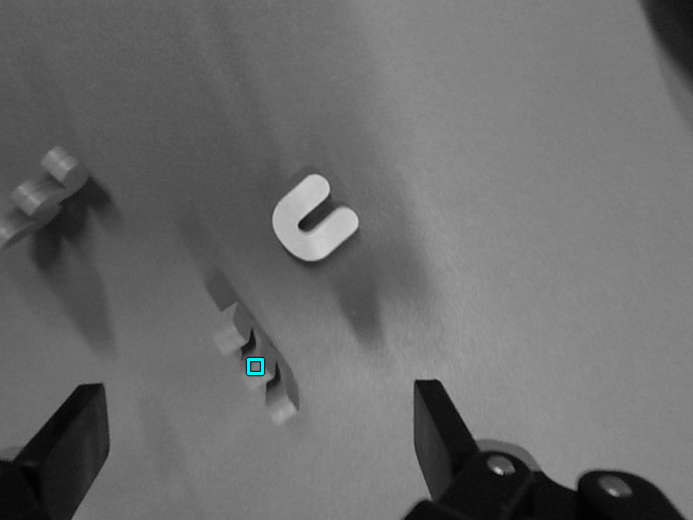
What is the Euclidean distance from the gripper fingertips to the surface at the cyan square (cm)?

My estimate: 1.1 centimeters.

